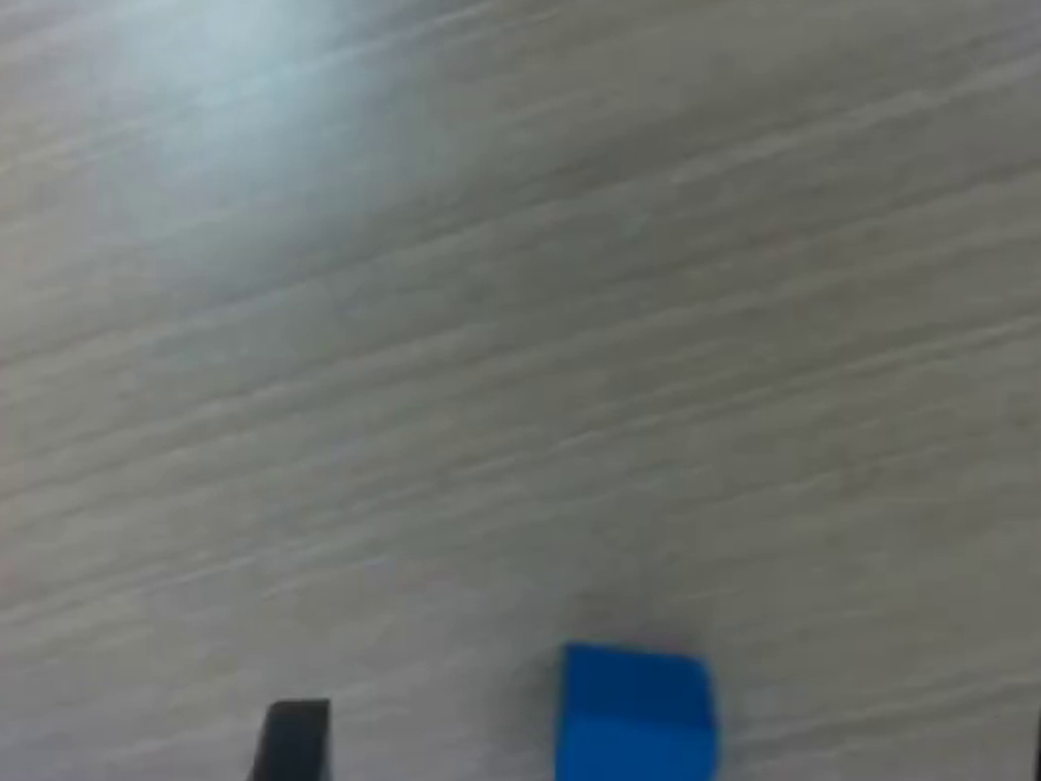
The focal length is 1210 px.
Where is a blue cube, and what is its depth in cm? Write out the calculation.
Pixel: (637, 710)
Opposite edges: (562, 712), (712, 712)
Apparent size = 712 - 562 = 150 px
True size: about 2.6 cm
Distance from the camera = focal length * true size / apparent size = 1210 * 2.6 / 150 = 21.0 cm
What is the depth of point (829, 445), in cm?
21.3
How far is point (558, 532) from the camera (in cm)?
22.3
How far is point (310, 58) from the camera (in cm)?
21.5
